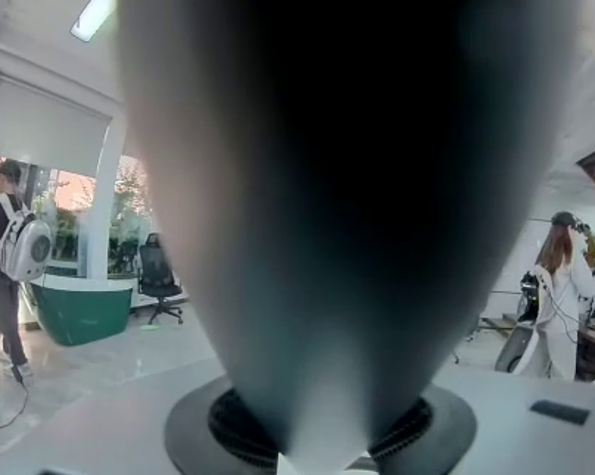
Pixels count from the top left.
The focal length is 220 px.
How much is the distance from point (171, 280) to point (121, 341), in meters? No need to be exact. 1.12 meters
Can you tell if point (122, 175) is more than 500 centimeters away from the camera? Nope
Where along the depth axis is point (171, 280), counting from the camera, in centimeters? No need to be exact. 289 centimeters
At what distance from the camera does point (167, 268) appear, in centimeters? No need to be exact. 287 centimeters
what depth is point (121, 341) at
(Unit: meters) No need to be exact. 1.88 meters
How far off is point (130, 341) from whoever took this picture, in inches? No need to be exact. 76 inches
